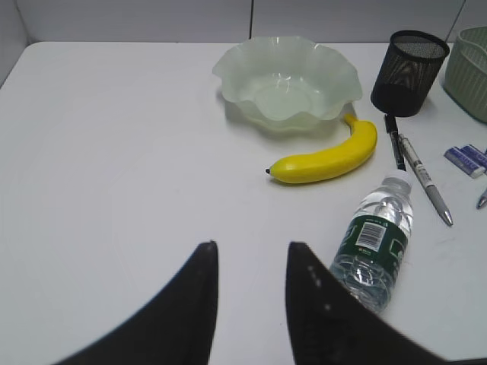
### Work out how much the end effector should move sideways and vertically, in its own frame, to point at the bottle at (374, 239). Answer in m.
right 0.119; down 0.114

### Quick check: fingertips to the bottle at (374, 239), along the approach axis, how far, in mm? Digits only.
208

